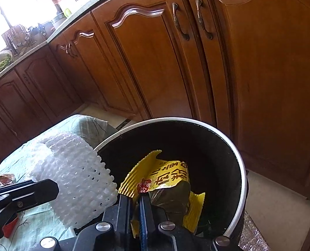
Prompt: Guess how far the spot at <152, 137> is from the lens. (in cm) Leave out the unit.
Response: 26.1

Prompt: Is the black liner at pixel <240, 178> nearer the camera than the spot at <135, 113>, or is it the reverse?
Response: black liner at pixel <240, 178>

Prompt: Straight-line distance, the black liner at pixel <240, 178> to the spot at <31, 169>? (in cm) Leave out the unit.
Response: 19.2

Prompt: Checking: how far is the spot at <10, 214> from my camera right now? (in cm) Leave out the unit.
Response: 8.0

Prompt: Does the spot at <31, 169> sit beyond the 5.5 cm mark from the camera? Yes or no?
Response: yes

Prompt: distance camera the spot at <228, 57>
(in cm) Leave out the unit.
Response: 41.7

